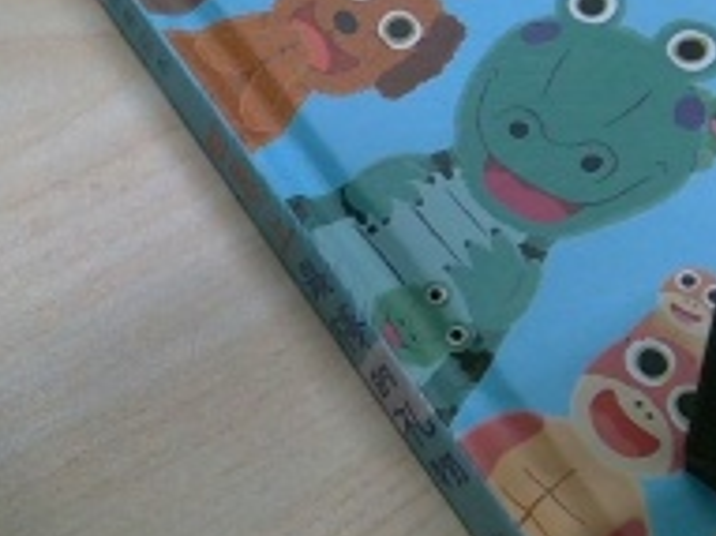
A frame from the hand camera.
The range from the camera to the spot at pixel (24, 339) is 102 millimeters.
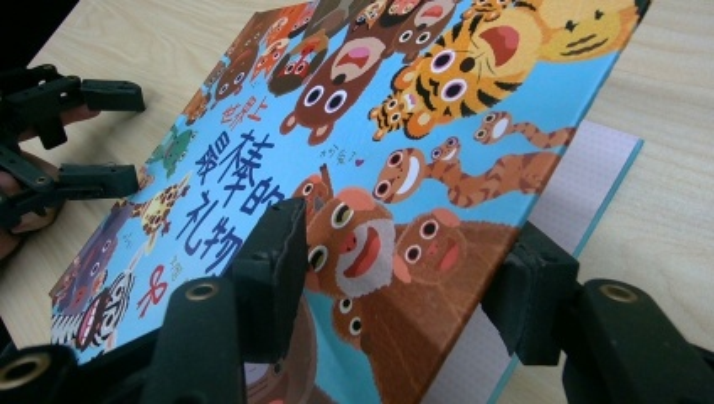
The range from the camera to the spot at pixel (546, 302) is 70 millimeters.
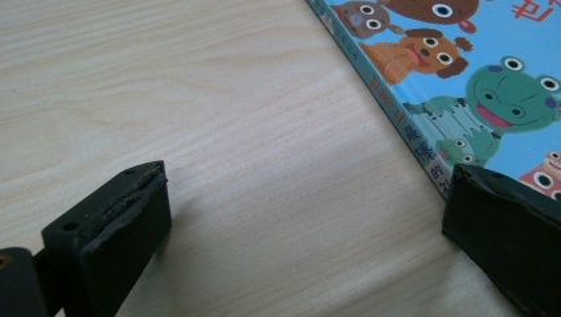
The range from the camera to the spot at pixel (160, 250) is 95 millimeters.
